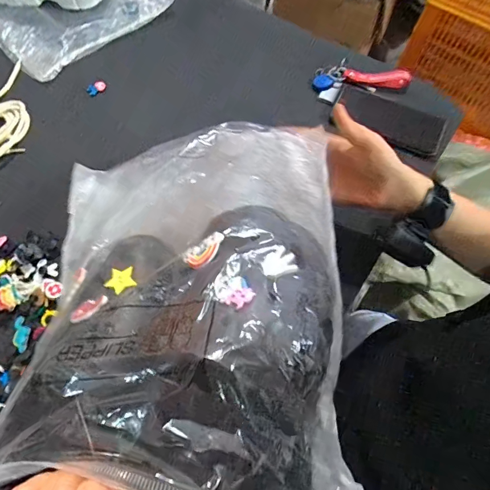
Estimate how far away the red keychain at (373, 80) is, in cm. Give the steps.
Edge pixels: (343, 79), (412, 79)
Physical span: about 10.8 cm
Span in the image = 412 - 343 = 69 px
Focal length: about 370 px
Distance from the camera = focal length * physical span / span in the image = 370 * 10.8 / 69 = 57.9 cm
